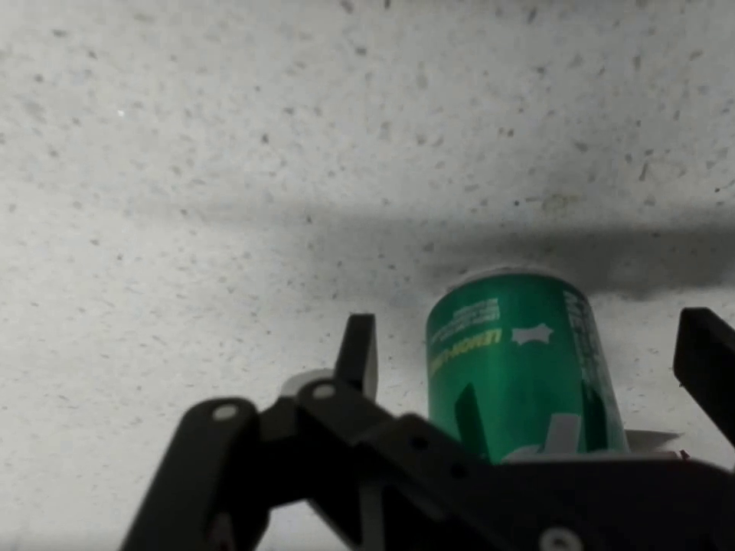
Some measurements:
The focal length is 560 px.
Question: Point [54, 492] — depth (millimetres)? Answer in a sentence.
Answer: In this image, the depth of point [54, 492] is roughly 344 mm.

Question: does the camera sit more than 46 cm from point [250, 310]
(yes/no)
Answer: No

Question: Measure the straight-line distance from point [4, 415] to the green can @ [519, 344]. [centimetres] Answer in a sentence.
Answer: The real-world distance between point [4, 415] and the green can @ [519, 344] is approximately 24 cm.

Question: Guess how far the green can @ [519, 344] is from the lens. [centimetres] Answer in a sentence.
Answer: Measured from the camera, the green can @ [519, 344] is 15 cm away.

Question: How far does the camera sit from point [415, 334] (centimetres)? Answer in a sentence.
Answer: Measured from the camera, point [415, 334] is 21 cm away.

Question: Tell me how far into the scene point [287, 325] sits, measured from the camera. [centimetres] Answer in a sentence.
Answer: From the lens, point [287, 325] is about 21 cm away.

